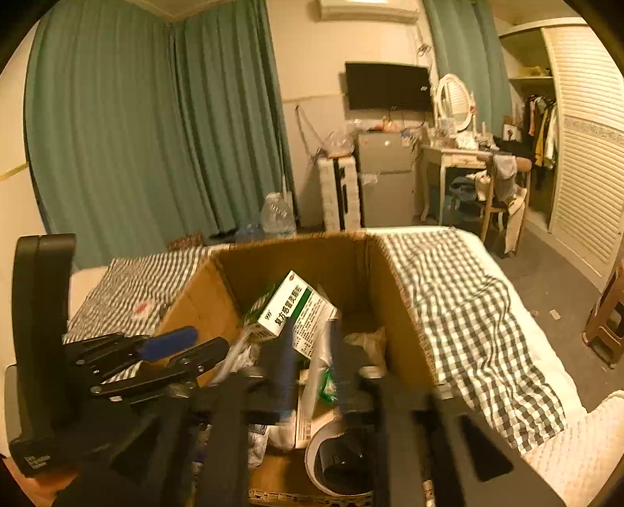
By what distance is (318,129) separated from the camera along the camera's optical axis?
1868 mm

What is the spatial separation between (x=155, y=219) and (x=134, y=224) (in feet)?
0.939

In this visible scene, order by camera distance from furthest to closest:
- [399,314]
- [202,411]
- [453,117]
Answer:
[453,117], [399,314], [202,411]

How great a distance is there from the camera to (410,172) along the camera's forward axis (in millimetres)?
1656

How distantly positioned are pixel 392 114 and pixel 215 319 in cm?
208.0

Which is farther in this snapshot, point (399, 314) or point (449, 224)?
point (449, 224)

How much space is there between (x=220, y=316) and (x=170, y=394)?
0.264 m

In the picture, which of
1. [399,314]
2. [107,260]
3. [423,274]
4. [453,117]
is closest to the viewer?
[399,314]

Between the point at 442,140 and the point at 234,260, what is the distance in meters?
1.968

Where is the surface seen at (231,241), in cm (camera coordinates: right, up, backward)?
(-71.6, 11.4, -210.3)

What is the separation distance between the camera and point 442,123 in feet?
5.357

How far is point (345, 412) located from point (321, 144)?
82.89 inches

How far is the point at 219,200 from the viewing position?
2204 millimetres

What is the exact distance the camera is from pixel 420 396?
0.066 meters

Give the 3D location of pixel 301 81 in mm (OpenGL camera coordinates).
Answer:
(-88, 1450, -1673)

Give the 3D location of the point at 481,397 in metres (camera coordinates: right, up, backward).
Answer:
(0.204, -0.171, -0.201)

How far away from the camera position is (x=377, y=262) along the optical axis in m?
0.289

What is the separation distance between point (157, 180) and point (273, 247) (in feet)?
5.690

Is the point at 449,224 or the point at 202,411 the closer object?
the point at 202,411

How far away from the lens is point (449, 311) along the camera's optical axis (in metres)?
0.337

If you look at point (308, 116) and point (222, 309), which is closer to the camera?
point (222, 309)

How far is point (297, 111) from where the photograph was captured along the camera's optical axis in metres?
1.804

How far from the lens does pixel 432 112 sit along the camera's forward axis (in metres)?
1.655
